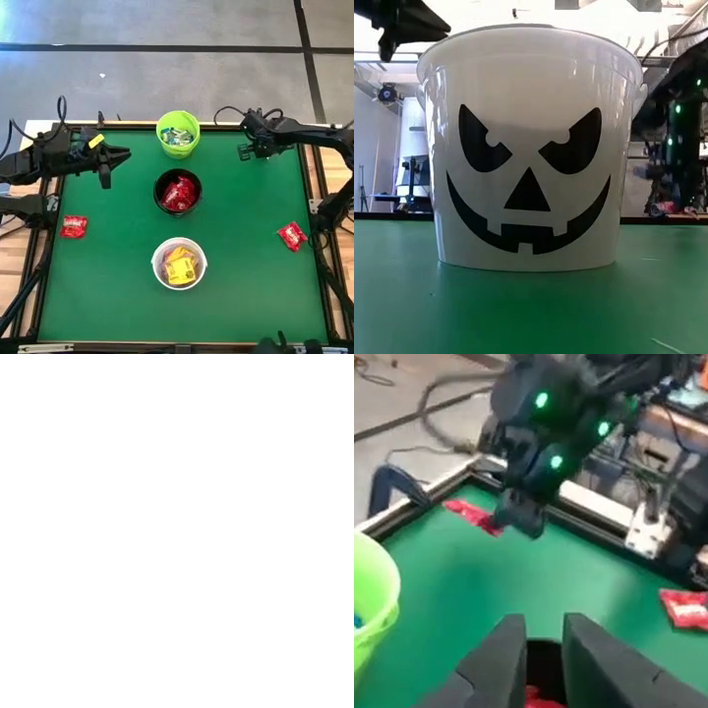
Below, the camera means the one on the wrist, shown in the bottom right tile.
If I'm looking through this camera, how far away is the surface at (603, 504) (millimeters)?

Estimated at 862 millimeters.

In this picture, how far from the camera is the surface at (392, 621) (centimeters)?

33.9 centimeters or so.

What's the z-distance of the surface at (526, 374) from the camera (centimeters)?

Depth: 41.8 centimeters.

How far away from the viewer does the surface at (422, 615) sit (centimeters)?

Looks like 49.2 centimeters.

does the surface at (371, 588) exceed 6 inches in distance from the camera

yes

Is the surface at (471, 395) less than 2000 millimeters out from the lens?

no

